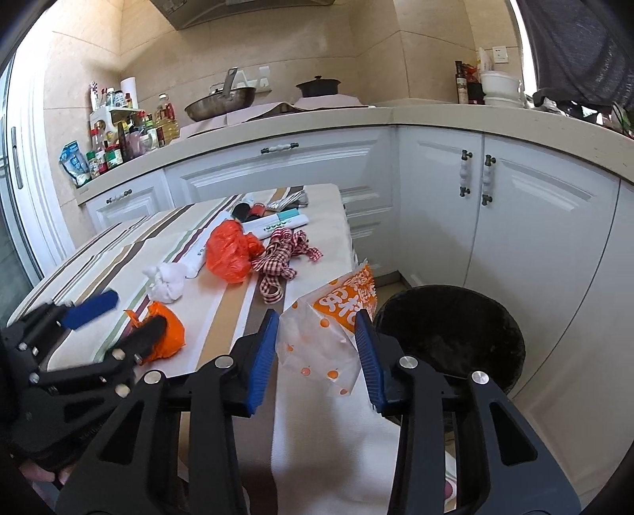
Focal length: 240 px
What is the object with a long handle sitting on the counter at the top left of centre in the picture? Pan
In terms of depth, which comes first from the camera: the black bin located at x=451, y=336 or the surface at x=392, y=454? the surface at x=392, y=454
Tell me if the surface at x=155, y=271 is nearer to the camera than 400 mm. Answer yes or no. yes
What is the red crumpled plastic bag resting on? The red crumpled plastic bag is on the table with the striped cloth.
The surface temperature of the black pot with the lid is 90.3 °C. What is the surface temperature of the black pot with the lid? The surface temperature of the black pot with the lid is 90.3 °C.
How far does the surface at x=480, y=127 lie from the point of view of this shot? ~383 mm
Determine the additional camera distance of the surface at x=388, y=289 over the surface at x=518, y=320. ~649 mm
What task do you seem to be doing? Throwing away trash
